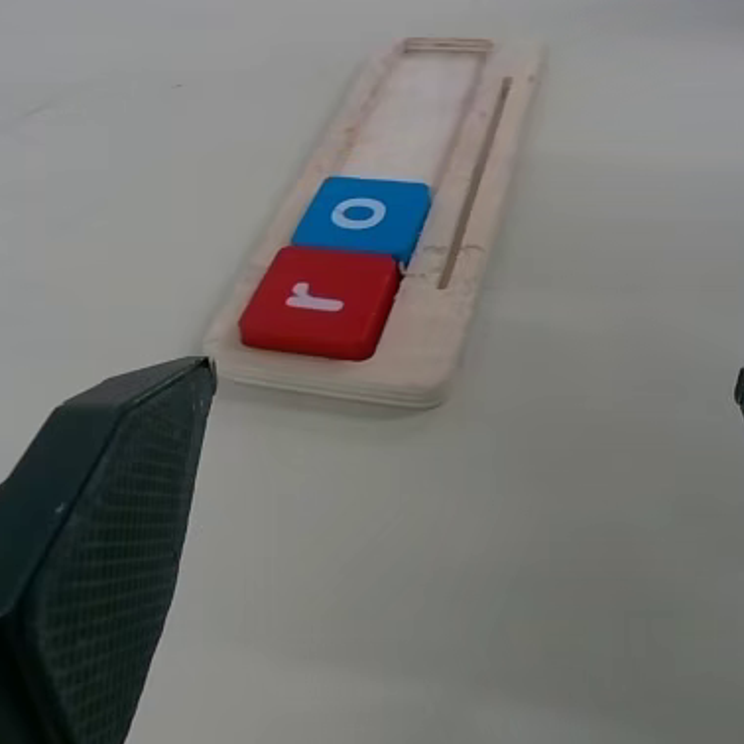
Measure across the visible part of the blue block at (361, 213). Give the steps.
Actual size ≈ 3.4 cm
Endpoints: (309, 205), (422, 224)
Size in pixels = sqrt((422 - 309)^2 + (224 - 205)^2) = 115 px
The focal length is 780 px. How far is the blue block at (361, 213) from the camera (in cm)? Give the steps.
Depth = focal length * actual size / size in pixels = 780 * 3.4 / 115 = 23.1 cm
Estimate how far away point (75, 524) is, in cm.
6.3
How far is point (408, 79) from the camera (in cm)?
29.5
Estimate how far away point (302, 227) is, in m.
0.219
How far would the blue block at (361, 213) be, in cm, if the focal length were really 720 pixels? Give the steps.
Depth = focal length * actual size / size in pixels = 720 * 3.4 / 115 = 21.3 cm
